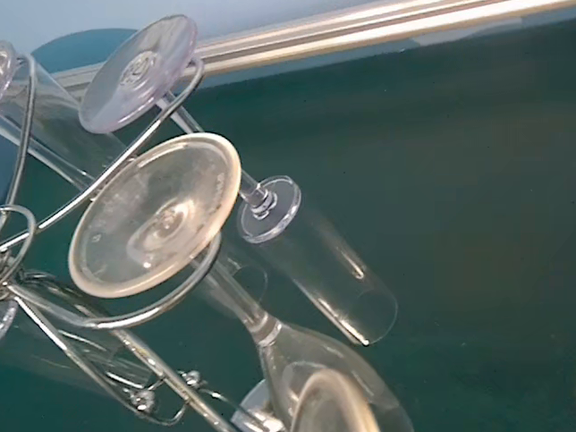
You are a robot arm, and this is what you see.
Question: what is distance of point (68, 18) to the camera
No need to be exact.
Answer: about 0.82 m

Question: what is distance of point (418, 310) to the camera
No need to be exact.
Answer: about 0.53 m

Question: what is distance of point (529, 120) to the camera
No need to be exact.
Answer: about 0.57 m

